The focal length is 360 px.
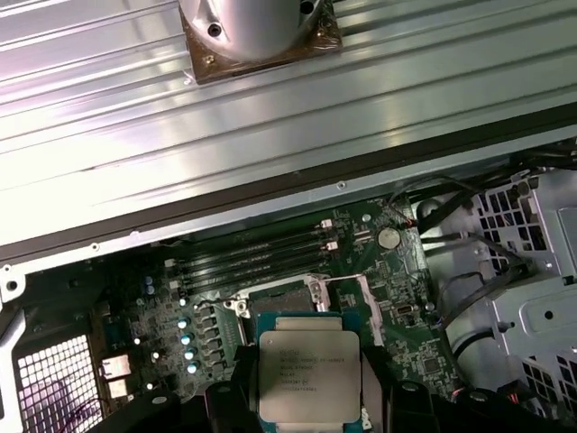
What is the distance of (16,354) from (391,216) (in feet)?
1.007

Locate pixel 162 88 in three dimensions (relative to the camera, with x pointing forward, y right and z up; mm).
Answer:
(381, -135, 142)

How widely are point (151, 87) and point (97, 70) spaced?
0.063 metres

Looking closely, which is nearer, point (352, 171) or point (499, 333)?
point (352, 171)

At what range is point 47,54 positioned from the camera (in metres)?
0.388

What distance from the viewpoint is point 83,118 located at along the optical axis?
14.99 inches

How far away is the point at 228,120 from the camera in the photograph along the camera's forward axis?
37.6cm

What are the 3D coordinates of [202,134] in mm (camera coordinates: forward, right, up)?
(375, -91, 91)

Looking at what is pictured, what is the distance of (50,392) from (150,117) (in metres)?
0.266

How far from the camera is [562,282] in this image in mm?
250

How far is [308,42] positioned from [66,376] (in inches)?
14.62

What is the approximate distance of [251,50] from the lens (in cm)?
35.3

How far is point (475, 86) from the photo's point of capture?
0.371 meters

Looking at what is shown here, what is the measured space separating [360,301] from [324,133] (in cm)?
17.3

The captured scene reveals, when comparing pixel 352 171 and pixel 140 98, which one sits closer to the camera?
pixel 352 171

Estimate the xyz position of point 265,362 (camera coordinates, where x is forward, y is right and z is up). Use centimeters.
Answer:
(14.5, -0.9, -5.7)

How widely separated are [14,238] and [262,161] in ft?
0.907

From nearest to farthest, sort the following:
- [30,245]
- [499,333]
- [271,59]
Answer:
[30,245], [499,333], [271,59]

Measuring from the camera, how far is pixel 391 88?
1.224 ft

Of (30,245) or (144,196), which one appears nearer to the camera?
(30,245)

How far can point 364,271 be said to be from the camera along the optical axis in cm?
33.5

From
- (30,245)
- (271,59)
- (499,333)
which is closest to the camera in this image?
(30,245)

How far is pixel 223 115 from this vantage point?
1.234 ft
